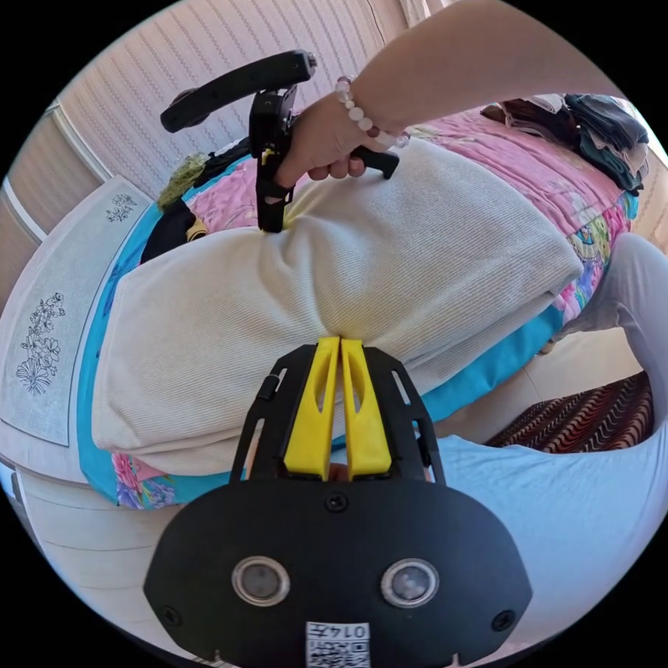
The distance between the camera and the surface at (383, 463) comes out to 0.059 metres.
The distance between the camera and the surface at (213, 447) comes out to 0.145 metres.
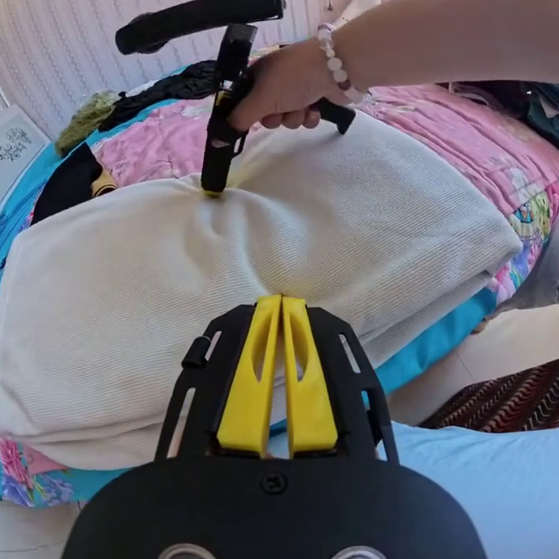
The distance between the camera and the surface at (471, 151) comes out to 0.294 metres.
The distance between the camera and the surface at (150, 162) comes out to 0.377 metres.
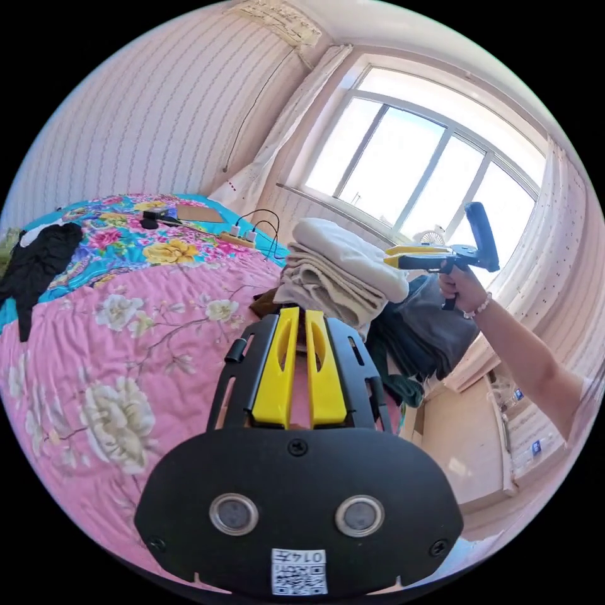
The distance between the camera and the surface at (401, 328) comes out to 0.359 metres.
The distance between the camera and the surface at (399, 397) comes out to 0.358 metres.
